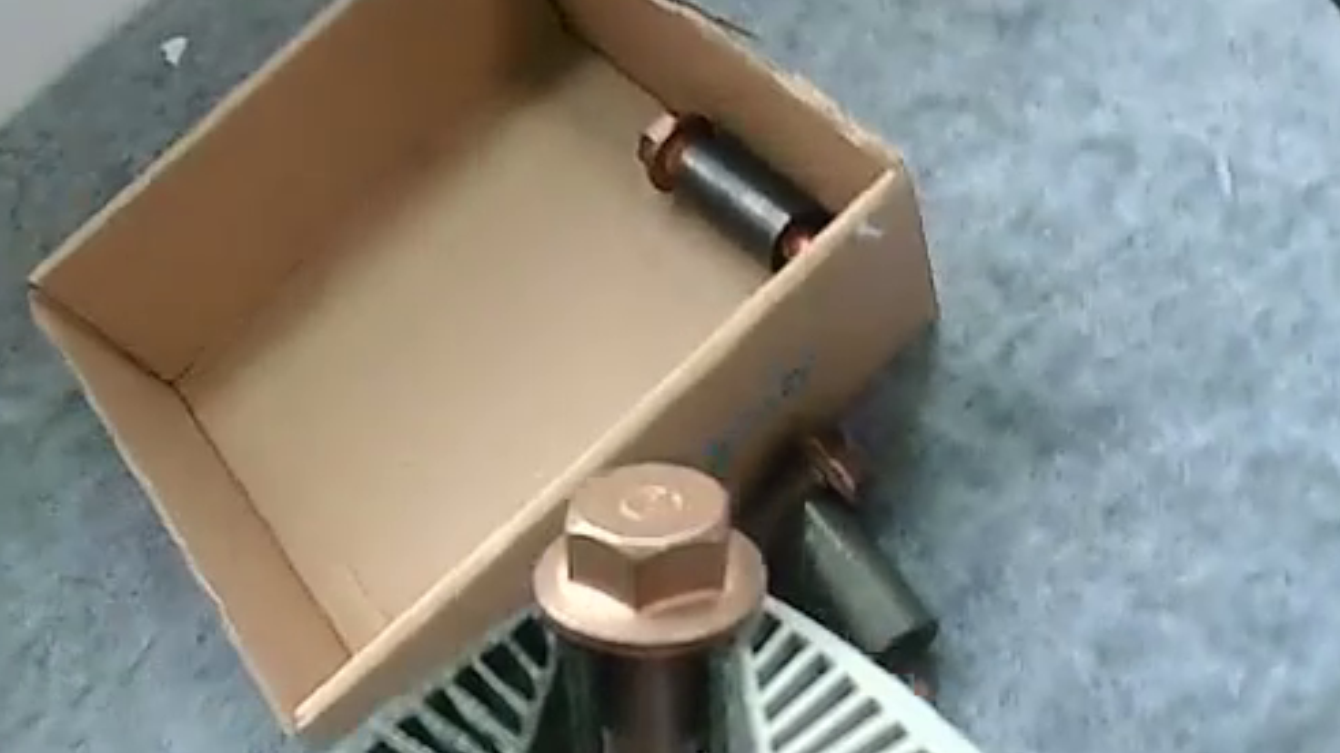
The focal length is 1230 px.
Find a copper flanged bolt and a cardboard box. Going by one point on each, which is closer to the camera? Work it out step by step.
Copper flanged bolt: at (648, 582), depth ≈ 11.6 cm
Cardboard box: at (405, 298), depth ≈ 33.0 cm
Compare the depths: 11.6 < 33.0
Closer to the camera: copper flanged bolt
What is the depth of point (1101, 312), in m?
0.264
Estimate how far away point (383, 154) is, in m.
0.339
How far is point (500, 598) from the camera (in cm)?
23.5
